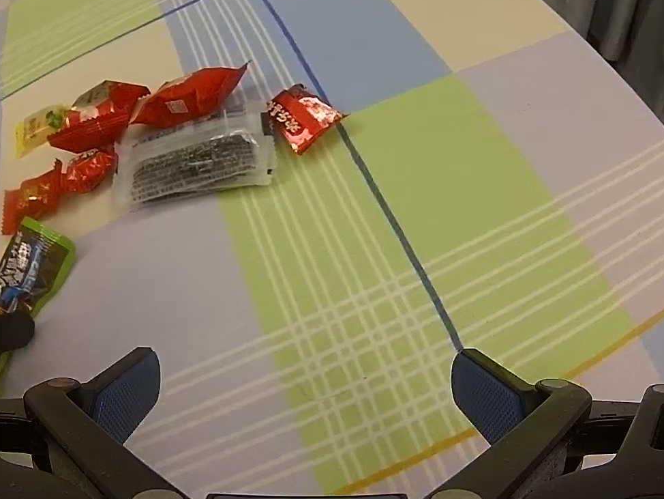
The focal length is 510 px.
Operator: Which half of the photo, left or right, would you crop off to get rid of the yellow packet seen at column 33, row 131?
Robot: left
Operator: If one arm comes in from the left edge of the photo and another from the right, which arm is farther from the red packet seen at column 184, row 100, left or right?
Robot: right
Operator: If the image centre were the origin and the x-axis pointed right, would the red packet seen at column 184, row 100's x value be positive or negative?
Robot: negative
